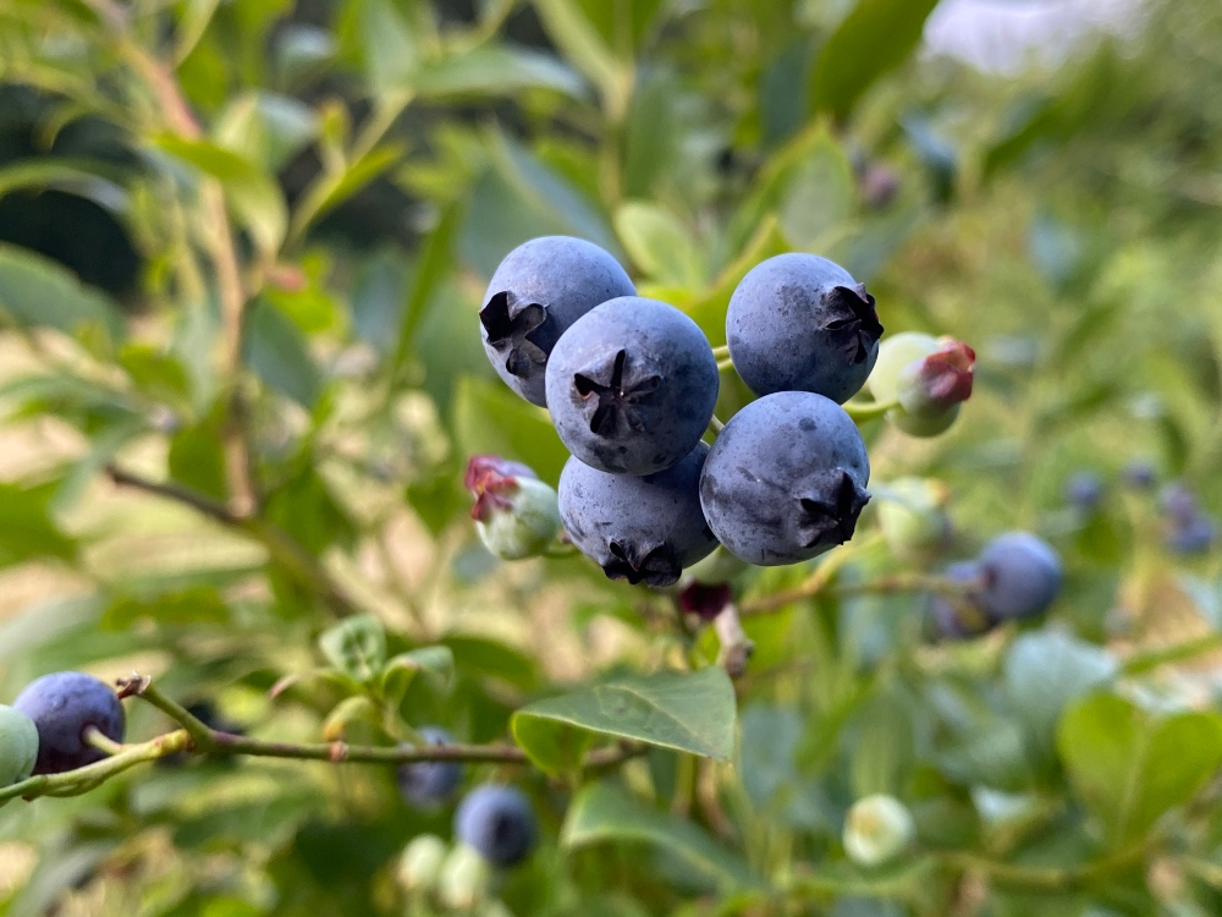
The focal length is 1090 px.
Q1. If I'm looking through this camera, how far away is the blueberry near x=632, y=386 in m?
A1. That's 0.09 metres.

Q2. Which one's nearer, the cluster of blueberries near x=669, y=405 or the pale green unripe fruit near x=522, y=522?
A2. The cluster of blueberries is nearer the lens.

Q3. The green leaf near x=653, y=709 from the blueberry near x=632, y=386, distance in m?
A3. 0.03 metres or so.

Q4. Would a ruler show the blueberry near x=632, y=386 as wider than 0.03 metres?
A4. no

Q5. Work out how far the green leaf near x=653, y=709 is from the camera's viewpoint. [m]
A5. That's 0.10 metres.

